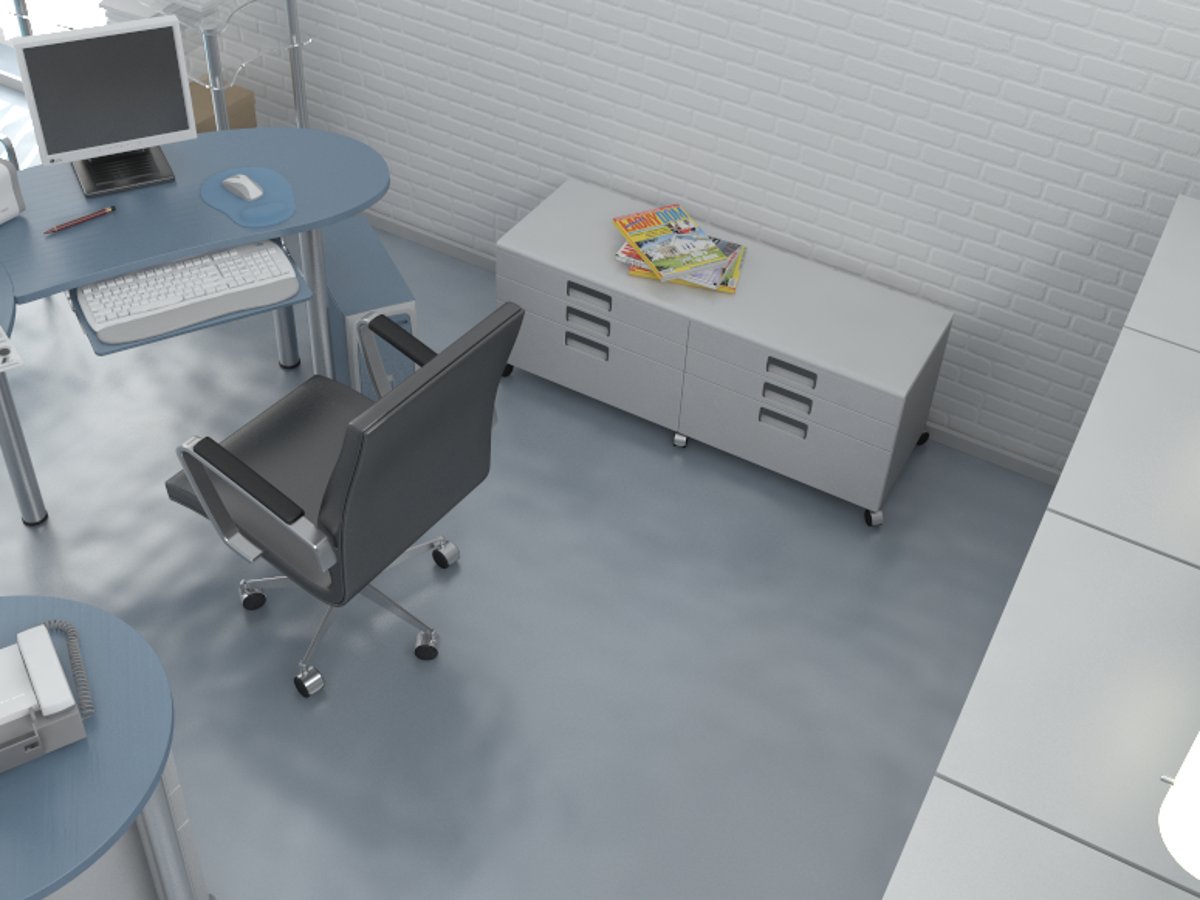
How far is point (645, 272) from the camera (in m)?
3.850
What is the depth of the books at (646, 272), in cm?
385.0
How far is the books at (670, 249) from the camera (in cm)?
385.6
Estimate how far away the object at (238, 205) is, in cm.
345.7
